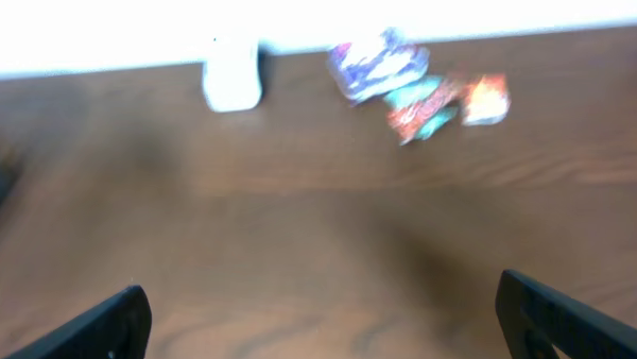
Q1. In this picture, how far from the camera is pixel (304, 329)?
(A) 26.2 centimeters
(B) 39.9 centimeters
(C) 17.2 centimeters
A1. (B)

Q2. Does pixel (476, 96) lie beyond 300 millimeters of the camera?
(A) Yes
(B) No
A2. (A)

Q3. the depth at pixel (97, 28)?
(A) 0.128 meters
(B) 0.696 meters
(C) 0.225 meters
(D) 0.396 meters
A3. (B)

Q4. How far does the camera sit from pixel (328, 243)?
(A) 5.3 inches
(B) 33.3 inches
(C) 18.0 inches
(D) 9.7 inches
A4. (C)

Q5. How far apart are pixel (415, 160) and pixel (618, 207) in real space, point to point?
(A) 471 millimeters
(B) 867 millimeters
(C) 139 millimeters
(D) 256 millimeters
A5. (D)

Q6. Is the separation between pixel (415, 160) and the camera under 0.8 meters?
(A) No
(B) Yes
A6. (B)

